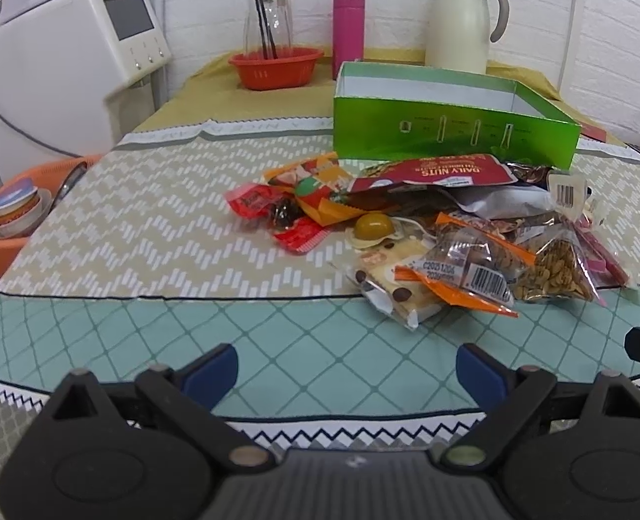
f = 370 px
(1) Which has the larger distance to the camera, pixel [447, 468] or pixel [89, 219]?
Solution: Pixel [89, 219].
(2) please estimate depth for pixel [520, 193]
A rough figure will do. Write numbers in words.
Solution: Twenty-five centimetres.
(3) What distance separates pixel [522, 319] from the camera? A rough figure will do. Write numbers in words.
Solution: Twenty-one centimetres.
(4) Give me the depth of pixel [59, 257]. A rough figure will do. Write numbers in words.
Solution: Twenty-seven centimetres.
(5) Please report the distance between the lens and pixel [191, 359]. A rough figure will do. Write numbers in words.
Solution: Nineteen centimetres.
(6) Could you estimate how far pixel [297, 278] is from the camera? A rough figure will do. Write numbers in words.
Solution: Twenty-four centimetres.
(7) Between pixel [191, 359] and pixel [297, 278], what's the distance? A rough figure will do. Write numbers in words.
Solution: Nine centimetres.
